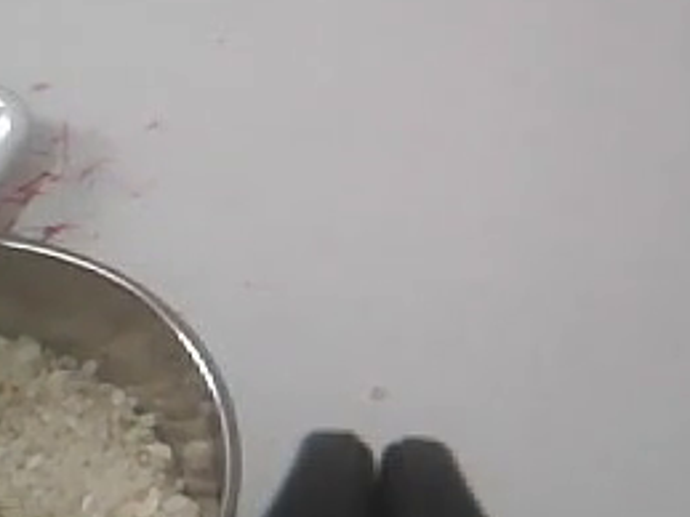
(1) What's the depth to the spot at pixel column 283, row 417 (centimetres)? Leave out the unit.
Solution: 37
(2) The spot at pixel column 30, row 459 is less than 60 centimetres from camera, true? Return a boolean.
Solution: True
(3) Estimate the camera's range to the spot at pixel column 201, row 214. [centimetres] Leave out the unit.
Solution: 44
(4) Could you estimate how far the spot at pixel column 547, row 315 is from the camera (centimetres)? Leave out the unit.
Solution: 41
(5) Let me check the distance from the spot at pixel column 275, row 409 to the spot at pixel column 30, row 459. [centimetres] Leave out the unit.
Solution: 9
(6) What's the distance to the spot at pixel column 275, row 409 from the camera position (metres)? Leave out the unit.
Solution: 0.37
